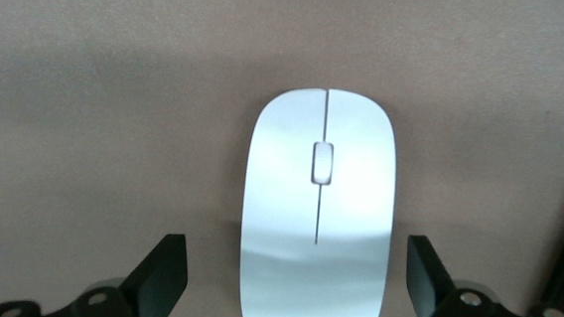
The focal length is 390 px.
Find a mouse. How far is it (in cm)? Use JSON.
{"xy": [316, 226], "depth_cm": 13.6}
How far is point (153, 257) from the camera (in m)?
0.131
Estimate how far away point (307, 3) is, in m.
0.152
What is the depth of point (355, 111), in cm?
13.8
